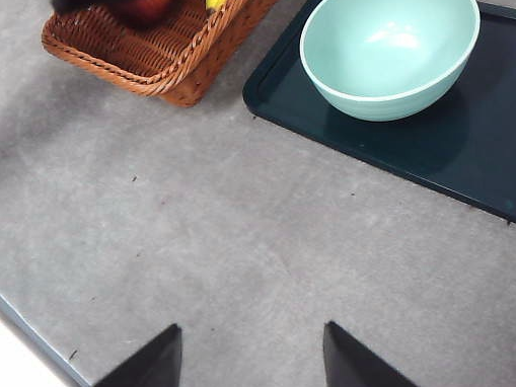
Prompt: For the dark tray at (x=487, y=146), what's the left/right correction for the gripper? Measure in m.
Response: right: 0.165 m

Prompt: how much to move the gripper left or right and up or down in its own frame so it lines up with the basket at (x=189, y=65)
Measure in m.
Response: left: 0.049 m, then up: 0.061 m

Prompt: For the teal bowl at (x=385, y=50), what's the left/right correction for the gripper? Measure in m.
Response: right: 0.110 m

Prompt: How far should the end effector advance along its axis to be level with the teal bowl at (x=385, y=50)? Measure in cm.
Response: around 29.9 cm

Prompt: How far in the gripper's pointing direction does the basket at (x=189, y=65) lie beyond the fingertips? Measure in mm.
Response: around 286 mm

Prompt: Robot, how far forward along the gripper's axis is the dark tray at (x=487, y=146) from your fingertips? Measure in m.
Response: around 0.215 m

